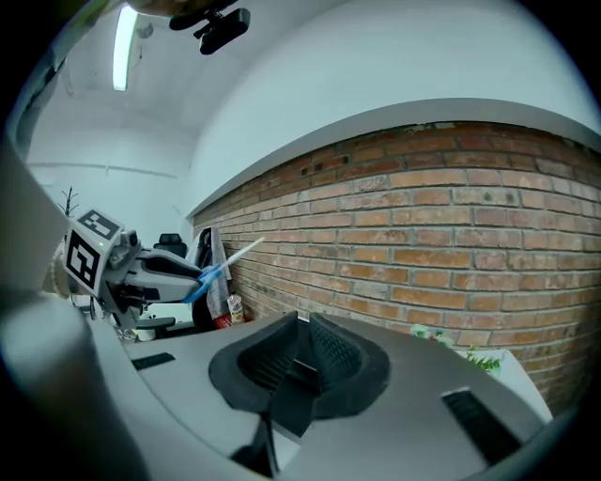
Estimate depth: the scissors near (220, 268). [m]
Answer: About 0.195 meters.
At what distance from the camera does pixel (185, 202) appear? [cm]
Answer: About 207.6 centimeters.
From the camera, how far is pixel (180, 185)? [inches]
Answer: About 81.7 inches.
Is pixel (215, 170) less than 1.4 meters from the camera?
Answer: Yes.
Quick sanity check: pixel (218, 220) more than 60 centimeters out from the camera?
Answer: Yes.
